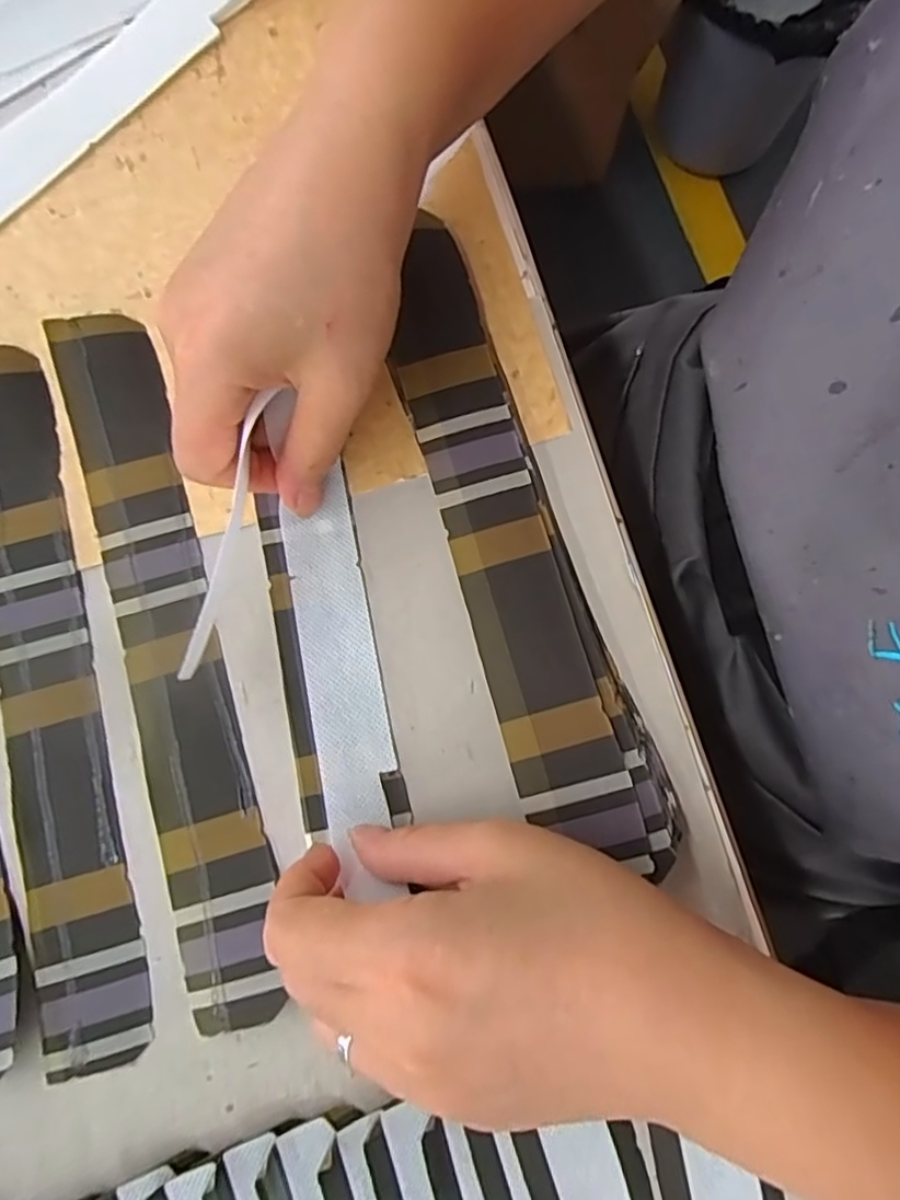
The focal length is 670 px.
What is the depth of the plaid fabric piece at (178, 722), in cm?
24.0
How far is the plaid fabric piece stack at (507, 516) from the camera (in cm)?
24.2
